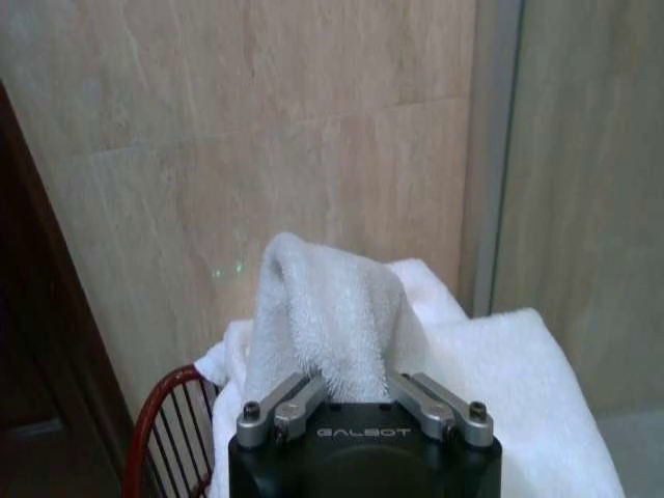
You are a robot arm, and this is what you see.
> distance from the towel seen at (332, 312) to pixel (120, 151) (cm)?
33.2 centimeters
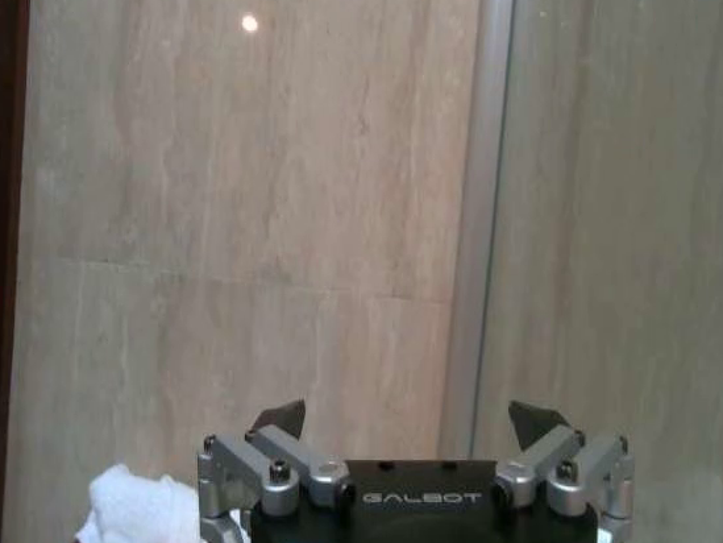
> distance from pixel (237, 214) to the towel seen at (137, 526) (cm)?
27.0 centimeters
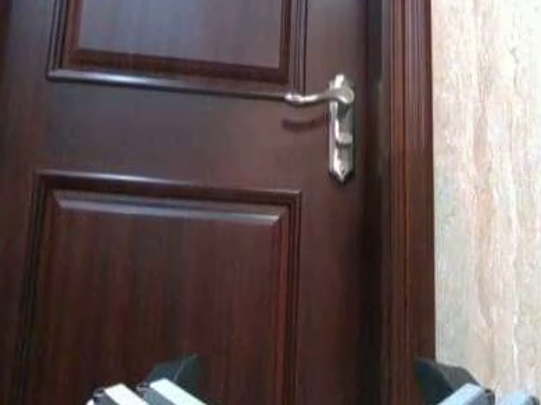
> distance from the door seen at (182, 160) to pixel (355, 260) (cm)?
32.5 centimeters
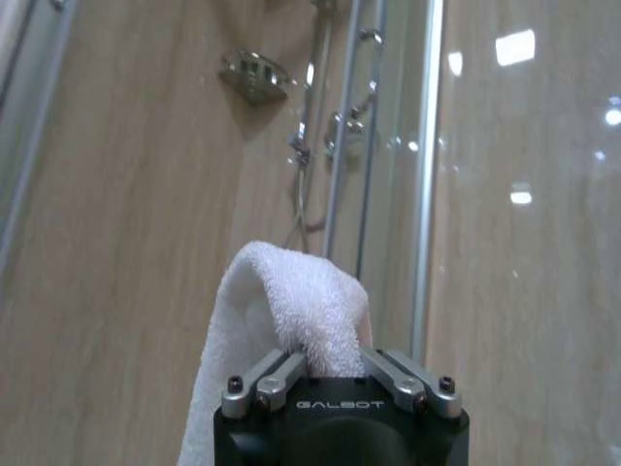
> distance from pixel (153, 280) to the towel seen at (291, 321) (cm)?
112.1 centimeters
